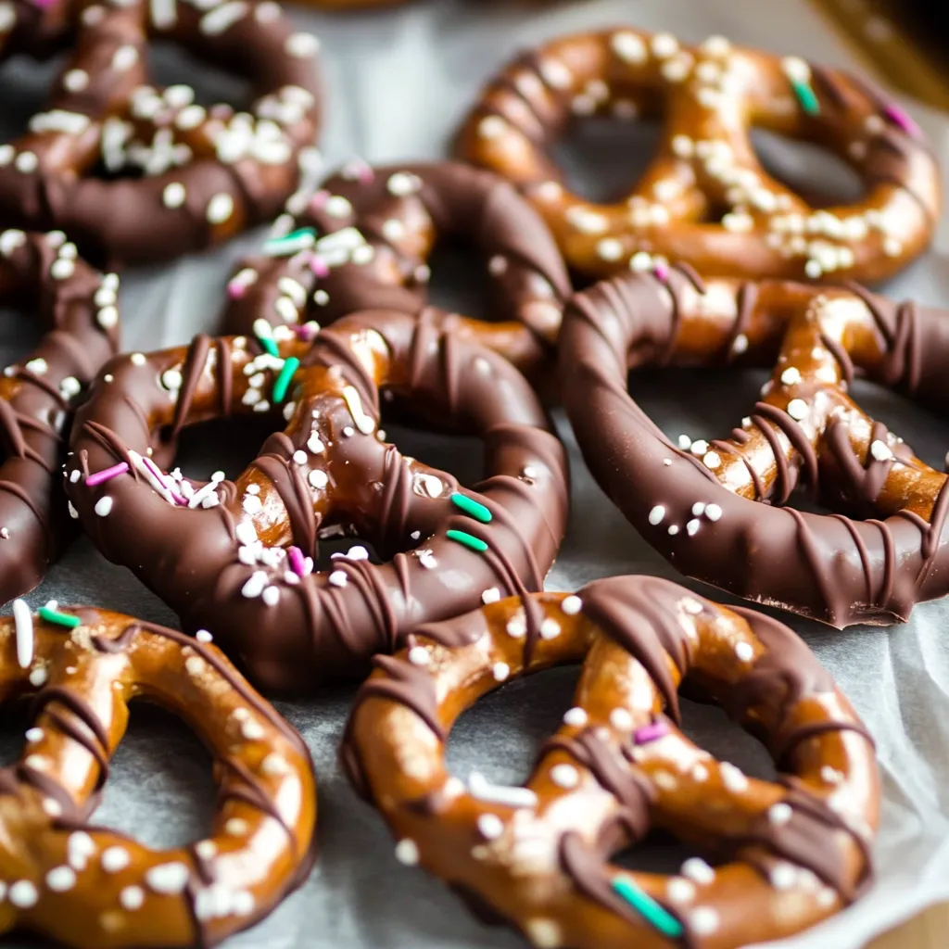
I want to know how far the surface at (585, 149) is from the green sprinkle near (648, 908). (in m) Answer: 0.132 m
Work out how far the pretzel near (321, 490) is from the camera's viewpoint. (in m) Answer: 0.201 m
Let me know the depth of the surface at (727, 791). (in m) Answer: 0.176 m
